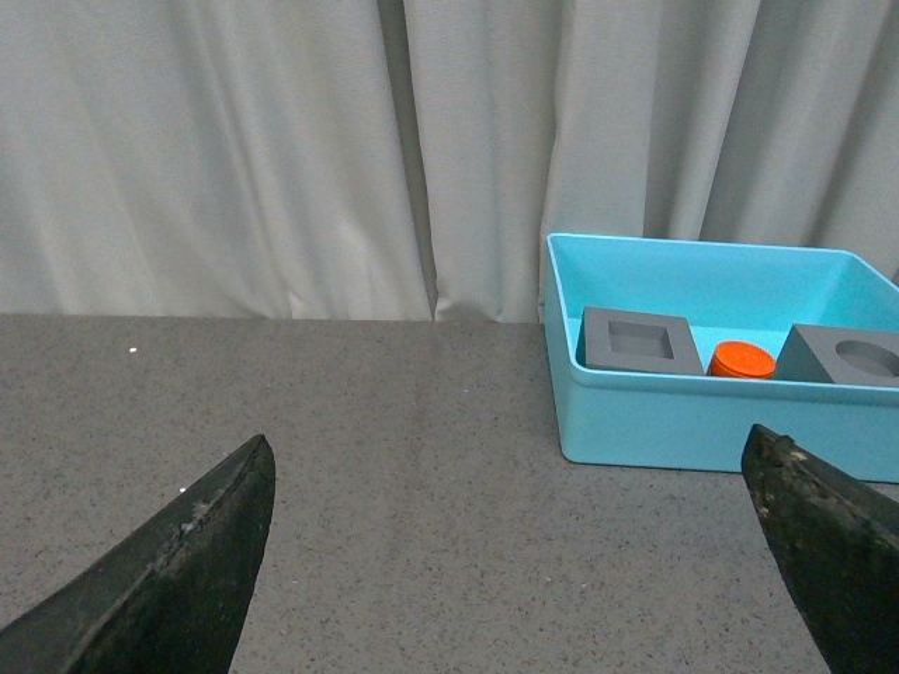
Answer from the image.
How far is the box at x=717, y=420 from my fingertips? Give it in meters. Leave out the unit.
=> 0.368
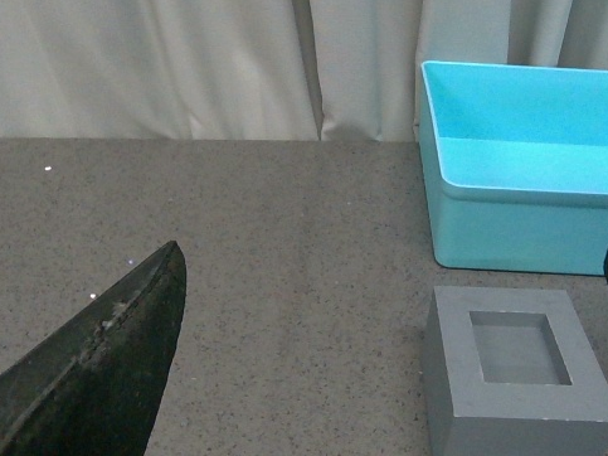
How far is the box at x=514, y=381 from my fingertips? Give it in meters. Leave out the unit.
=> 0.243
